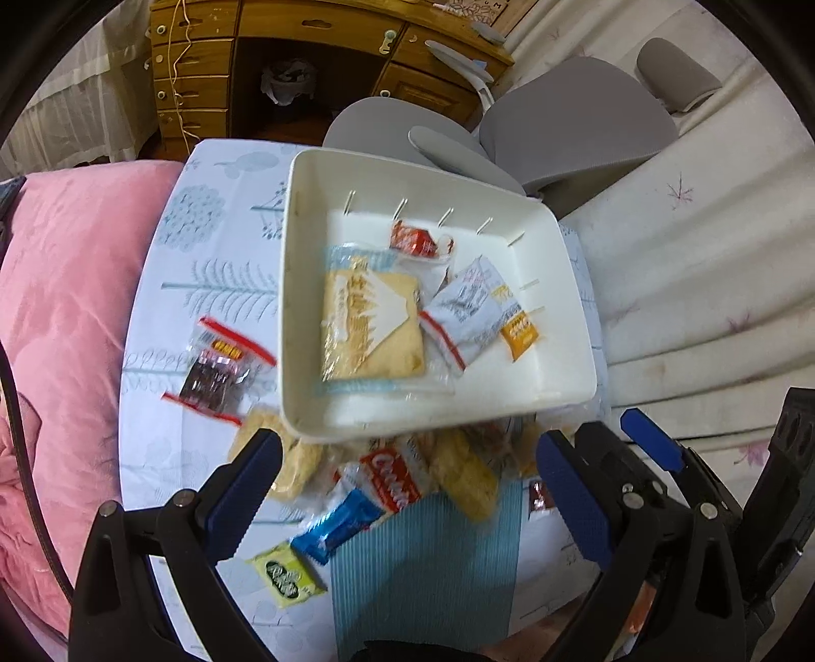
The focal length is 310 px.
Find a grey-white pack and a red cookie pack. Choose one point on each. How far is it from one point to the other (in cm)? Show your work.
Grey-white pack: pixel (469, 310), depth ≈ 29.1 cm
Red cookie pack: pixel (392, 476), depth ≈ 25.7 cm
Difference across the image ≈ 16.3 cm
Depth difference = 29.1 - 25.7 = 3.4 cm
Total distance = √(difference across the image² + depth difference²) = √(16.3² + 3.4²) = 16.7 cm
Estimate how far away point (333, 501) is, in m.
0.232
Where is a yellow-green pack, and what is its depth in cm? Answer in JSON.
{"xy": [286, 575], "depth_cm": 20.6}
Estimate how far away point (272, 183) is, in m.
0.309
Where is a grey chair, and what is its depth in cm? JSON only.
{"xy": [575, 117], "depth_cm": 47.2}
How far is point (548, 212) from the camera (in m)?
0.351
